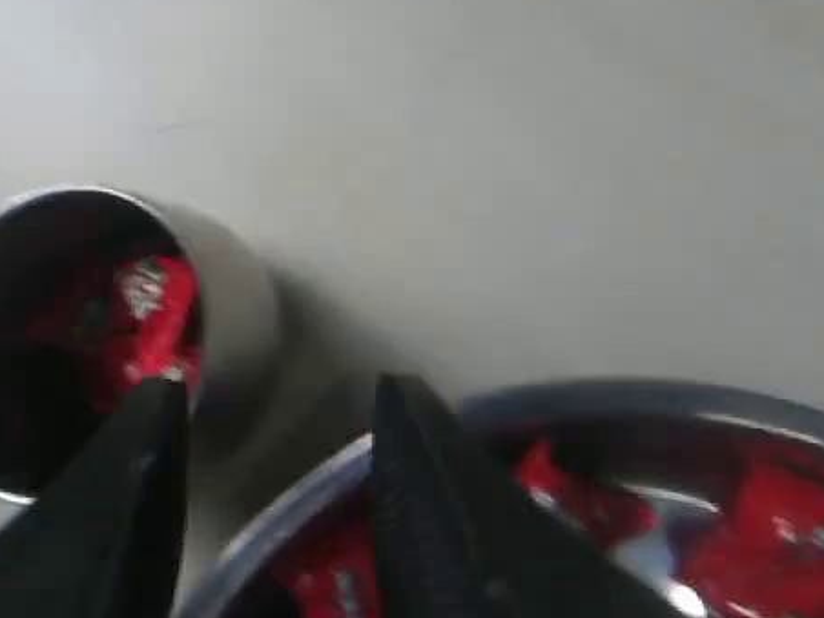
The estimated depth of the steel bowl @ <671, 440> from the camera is 20.1 cm.
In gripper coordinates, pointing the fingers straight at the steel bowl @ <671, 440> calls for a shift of 8.7 cm right and 4.8 cm down.
